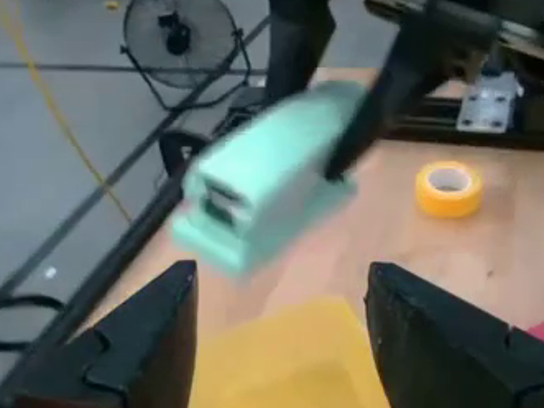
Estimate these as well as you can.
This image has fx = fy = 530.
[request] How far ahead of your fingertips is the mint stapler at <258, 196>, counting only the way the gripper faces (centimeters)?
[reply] 6.9
